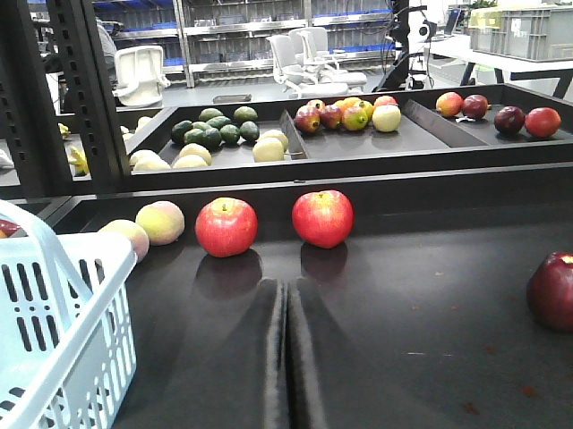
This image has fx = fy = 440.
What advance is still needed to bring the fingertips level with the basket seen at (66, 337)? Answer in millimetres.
159
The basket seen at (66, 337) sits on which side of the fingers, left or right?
left
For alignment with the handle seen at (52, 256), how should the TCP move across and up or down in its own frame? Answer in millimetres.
left 158 / down 75
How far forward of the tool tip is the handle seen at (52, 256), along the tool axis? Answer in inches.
6.8
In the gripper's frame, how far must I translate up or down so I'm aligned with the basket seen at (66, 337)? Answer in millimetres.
down 131
